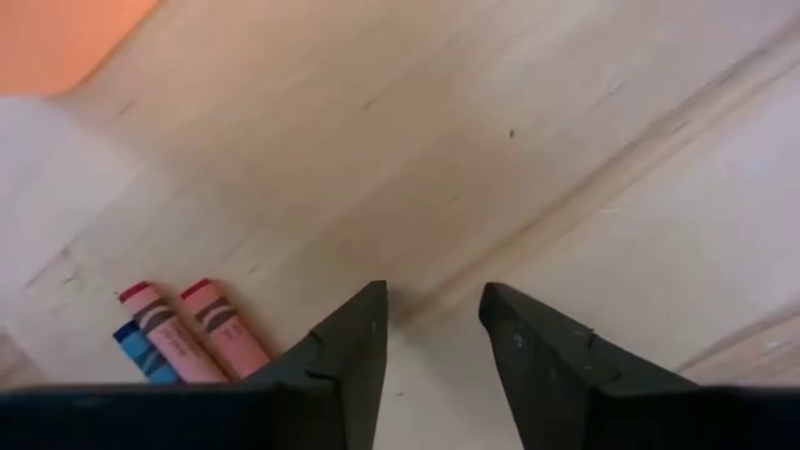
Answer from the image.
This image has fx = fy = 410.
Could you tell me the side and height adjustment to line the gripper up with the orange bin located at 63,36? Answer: left by 0.100 metres and up by 0.067 metres
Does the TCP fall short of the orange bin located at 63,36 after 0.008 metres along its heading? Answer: yes
